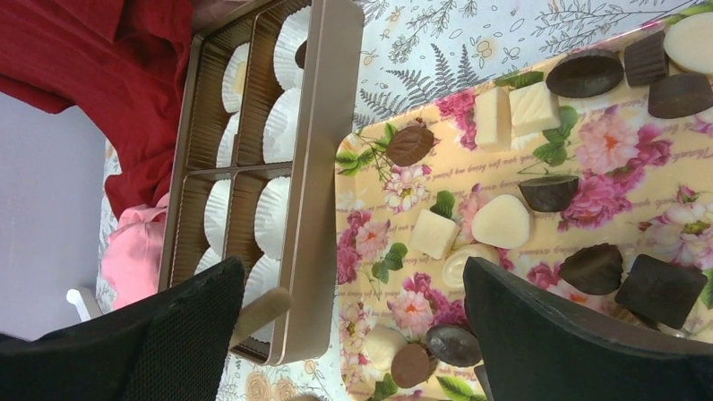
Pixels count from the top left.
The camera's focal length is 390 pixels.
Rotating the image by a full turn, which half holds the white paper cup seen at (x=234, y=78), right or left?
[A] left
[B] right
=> A
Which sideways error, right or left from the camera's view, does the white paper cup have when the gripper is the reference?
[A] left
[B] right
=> A
